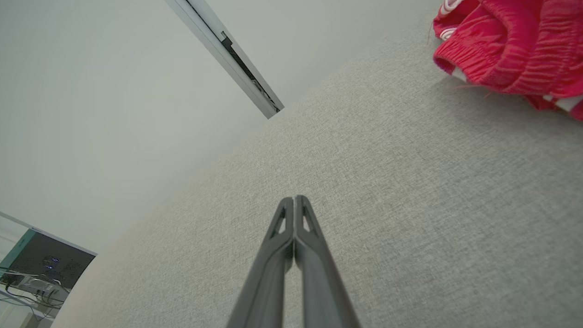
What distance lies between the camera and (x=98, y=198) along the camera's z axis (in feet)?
2.289

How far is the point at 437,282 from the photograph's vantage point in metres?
0.118

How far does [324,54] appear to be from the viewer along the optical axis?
0.555 metres

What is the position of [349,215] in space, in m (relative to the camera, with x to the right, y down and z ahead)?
(0.043, 0.039, 0.169)

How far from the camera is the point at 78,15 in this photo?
1.376 ft

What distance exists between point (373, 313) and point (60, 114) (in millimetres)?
764

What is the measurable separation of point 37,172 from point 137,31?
522 mm

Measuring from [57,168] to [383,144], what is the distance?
0.856 meters

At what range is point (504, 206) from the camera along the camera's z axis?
0.118 meters

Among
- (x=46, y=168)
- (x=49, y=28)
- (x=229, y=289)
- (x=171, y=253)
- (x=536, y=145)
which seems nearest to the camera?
(x=536, y=145)

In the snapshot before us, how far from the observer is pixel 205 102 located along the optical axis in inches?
22.70

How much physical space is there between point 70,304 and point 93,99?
45.5 centimetres

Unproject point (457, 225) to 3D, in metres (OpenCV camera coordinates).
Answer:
(0.095, 0.035, 0.128)

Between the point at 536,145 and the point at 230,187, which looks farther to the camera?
the point at 230,187

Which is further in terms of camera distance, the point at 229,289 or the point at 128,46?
the point at 128,46

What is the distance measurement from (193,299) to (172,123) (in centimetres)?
50.7

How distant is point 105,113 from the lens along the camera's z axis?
0.546 meters

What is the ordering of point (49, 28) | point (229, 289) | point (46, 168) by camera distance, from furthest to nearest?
1. point (46, 168)
2. point (49, 28)
3. point (229, 289)

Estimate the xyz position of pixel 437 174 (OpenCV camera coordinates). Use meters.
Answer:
(0.099, 0.007, 0.152)

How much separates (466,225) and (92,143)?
79.3 centimetres

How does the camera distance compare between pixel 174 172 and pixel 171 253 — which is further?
pixel 174 172

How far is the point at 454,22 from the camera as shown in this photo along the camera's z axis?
0.213 m

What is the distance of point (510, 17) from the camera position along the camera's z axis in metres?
0.123
